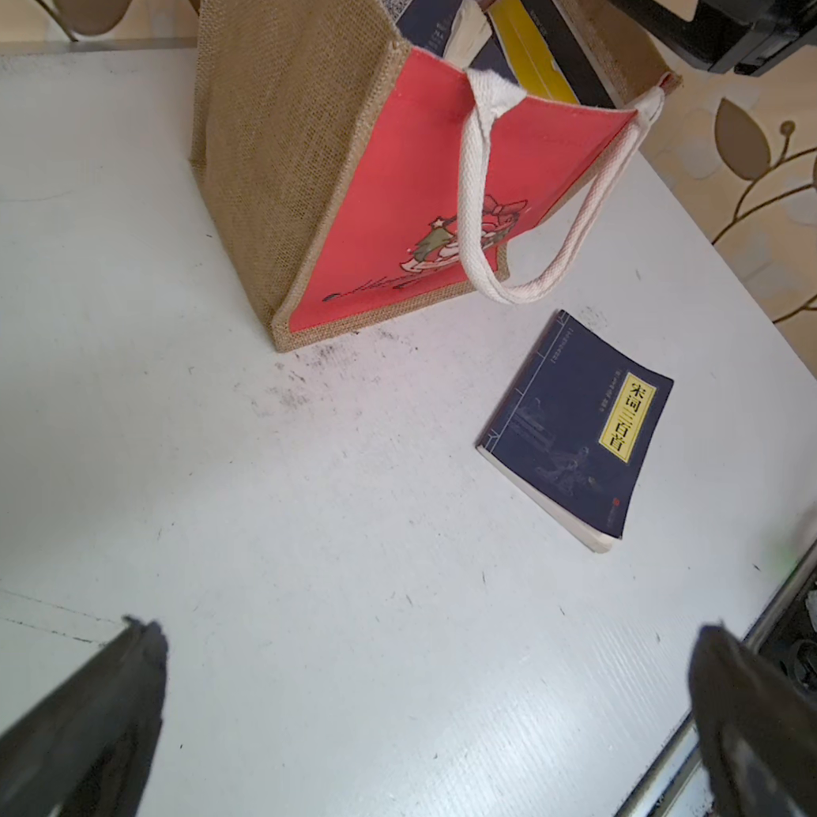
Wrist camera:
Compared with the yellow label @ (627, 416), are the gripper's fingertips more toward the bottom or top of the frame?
bottom
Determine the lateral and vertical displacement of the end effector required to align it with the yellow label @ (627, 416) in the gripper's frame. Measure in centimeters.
right 18.7 centimeters, down 18.7 centimeters
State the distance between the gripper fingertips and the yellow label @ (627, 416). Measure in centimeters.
around 44.4 centimeters
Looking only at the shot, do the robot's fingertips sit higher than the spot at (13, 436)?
no
